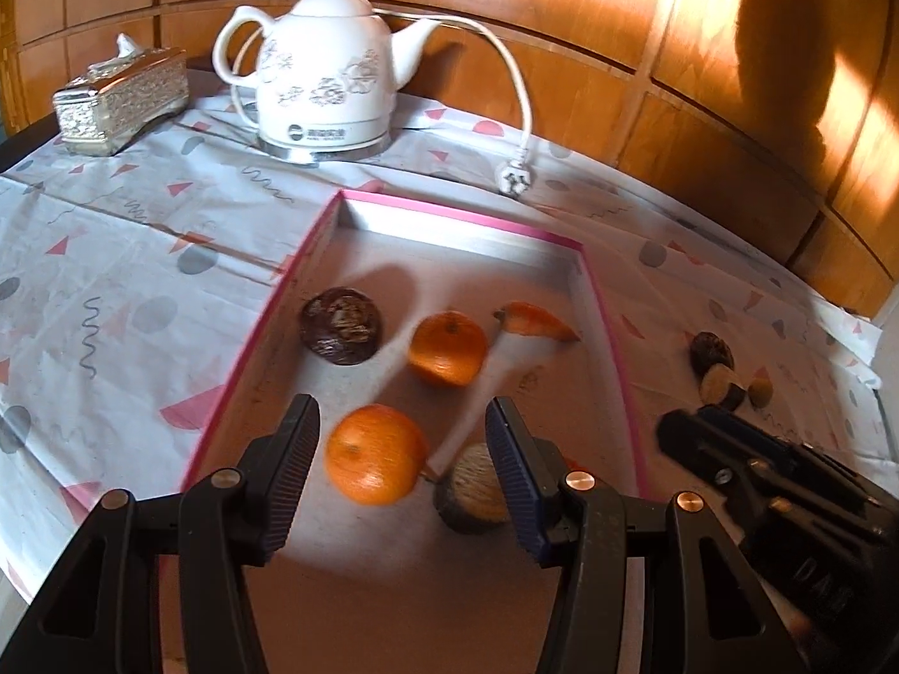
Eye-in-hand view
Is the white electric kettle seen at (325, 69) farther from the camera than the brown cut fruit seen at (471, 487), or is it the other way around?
The white electric kettle sits farther back.

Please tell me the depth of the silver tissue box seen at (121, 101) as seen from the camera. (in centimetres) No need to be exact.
Maybe 34 centimetres.

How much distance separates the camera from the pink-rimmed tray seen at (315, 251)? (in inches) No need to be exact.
It's roughly 10 inches from the lens.

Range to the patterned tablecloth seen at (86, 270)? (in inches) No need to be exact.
Around 9 inches.

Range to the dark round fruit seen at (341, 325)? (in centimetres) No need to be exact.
Depth: 19 centimetres.

